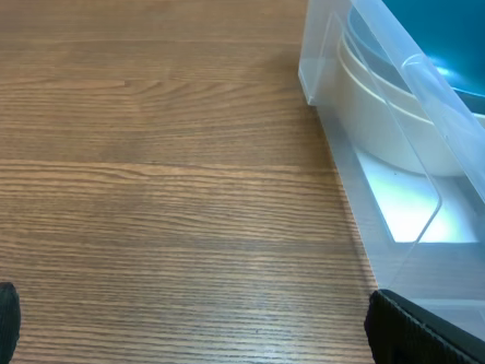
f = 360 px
To line up with the bowl at 476,33, the gripper must shift right.
In the gripper's frame, the bowl at 476,33 sits relative to its pointing line, up or down, at 4.9 centimetres up.
The side offset from the fingertips to the container at 450,229 works out to 18.8 centimetres right.
From where the picture was taken, the bowl at 476,33 is about 31.0 centimetres away.
